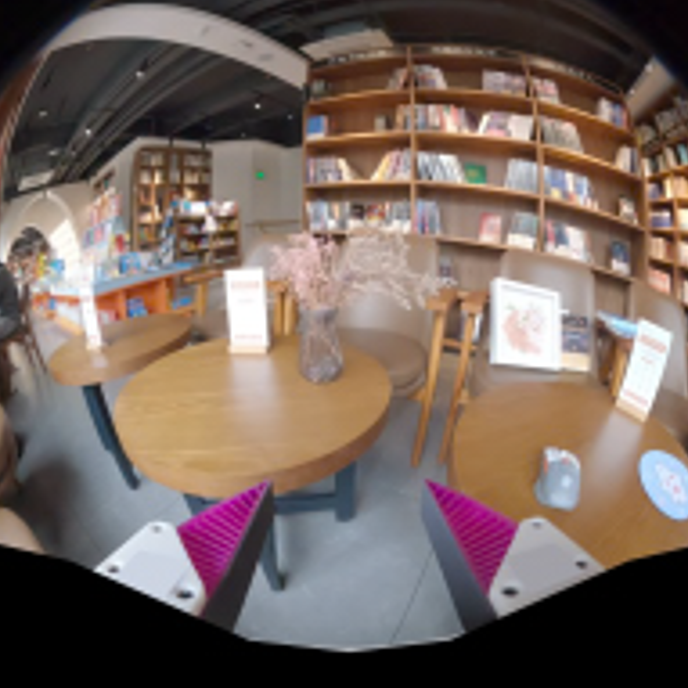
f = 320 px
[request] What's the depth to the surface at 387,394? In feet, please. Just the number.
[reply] 1.9
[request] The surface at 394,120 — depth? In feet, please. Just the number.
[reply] 6.0
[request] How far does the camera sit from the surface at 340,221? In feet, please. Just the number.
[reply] 7.3
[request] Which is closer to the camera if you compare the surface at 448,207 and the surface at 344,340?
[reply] surface at 344,340
